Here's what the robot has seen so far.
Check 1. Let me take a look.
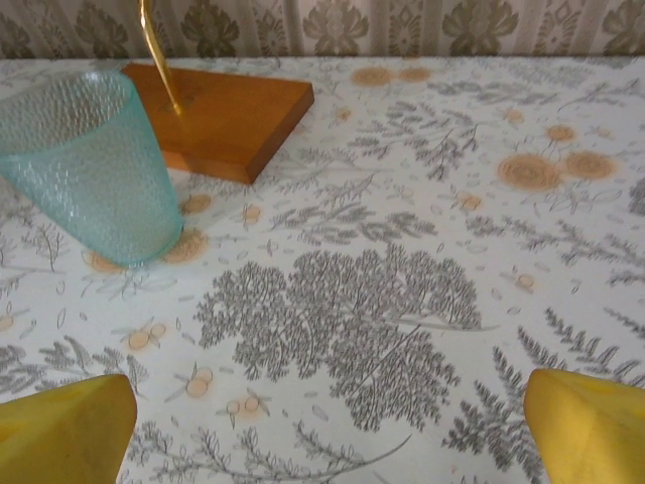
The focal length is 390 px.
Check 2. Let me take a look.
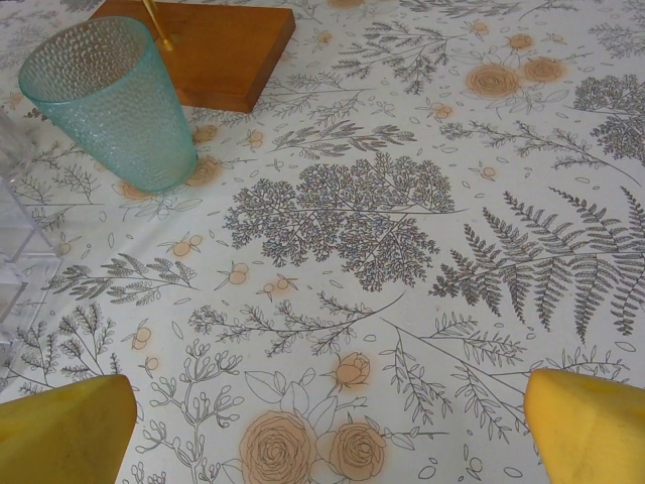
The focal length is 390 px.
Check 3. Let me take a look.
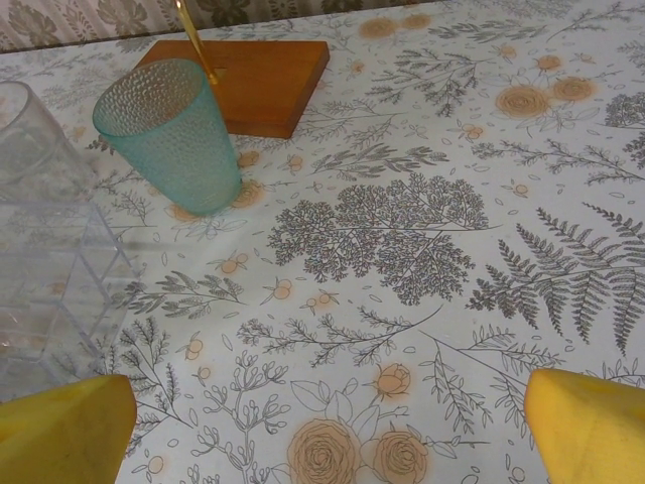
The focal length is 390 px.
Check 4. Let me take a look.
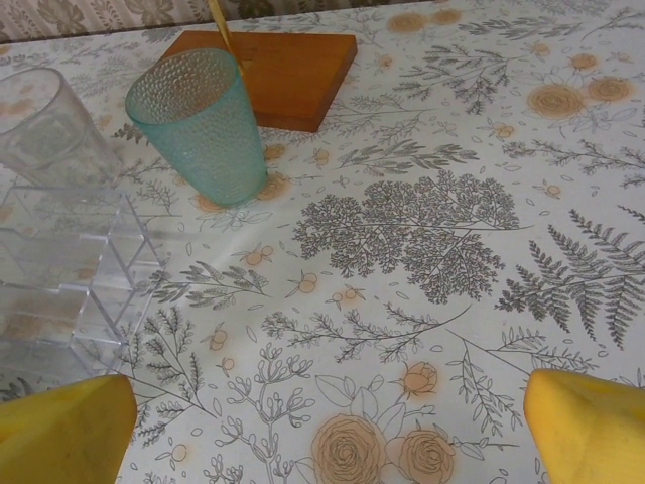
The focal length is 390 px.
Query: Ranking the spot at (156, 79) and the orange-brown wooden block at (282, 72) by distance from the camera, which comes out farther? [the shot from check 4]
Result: the orange-brown wooden block at (282, 72)
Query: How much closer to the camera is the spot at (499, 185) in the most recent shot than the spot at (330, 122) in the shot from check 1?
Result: 5.1 cm
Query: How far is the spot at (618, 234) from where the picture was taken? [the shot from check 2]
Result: about 23.8 cm
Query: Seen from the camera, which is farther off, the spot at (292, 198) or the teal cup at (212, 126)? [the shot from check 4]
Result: the spot at (292, 198)
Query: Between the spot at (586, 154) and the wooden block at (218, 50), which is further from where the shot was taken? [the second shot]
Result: the wooden block at (218, 50)
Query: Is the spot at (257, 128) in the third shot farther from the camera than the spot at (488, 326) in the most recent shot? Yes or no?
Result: yes
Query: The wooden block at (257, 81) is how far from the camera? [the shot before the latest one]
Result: about 37.6 cm
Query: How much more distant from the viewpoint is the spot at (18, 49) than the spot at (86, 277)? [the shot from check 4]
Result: about 24.5 cm
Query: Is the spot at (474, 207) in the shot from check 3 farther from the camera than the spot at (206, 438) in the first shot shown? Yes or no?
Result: yes
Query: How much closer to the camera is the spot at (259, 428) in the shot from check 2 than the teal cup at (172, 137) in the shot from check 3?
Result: 3.2 cm
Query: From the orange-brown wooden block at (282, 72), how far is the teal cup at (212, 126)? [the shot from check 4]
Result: about 16.5 cm
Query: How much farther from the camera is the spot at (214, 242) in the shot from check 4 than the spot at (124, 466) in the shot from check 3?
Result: 7.6 cm
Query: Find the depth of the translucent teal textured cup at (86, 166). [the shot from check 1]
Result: about 18.2 cm
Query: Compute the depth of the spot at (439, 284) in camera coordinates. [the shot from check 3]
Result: about 25.2 cm
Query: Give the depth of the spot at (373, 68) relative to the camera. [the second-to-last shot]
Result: about 38.3 cm
